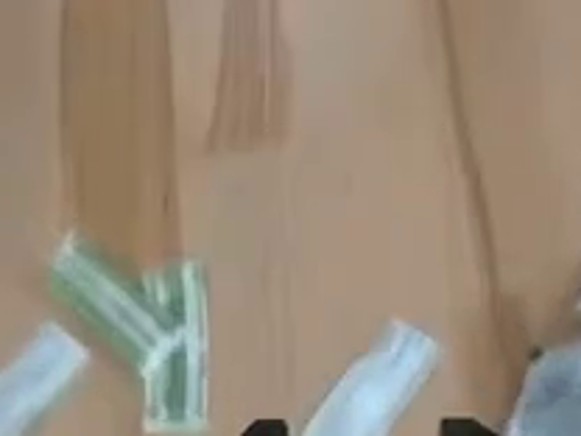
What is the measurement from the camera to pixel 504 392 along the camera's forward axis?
278 millimetres

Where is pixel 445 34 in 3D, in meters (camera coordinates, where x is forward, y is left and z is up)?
(0.323, -0.053, 0.062)

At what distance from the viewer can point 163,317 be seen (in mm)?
307

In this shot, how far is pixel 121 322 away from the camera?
0.309 m

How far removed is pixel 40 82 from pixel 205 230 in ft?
0.295

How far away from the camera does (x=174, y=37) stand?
1.125 ft

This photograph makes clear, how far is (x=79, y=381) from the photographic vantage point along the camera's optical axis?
0.305 m

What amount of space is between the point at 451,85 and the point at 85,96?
13.2 cm

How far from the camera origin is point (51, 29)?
1.163 ft

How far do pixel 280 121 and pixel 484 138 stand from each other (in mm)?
70

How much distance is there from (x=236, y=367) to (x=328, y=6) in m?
0.133

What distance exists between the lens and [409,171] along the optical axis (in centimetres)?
30.9

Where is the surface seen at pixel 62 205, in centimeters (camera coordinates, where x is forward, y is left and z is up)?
(32.9, 8.1, 0.4)

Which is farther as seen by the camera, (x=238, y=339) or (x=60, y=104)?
(x=60, y=104)

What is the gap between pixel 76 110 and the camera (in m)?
0.341

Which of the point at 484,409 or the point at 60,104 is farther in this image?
the point at 60,104

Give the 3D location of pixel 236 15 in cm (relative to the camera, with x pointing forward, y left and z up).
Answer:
(34.1, 2.0, 7.3)

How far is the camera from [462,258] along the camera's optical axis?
0.968 feet

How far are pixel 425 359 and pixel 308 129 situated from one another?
90 millimetres

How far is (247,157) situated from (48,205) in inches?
2.90
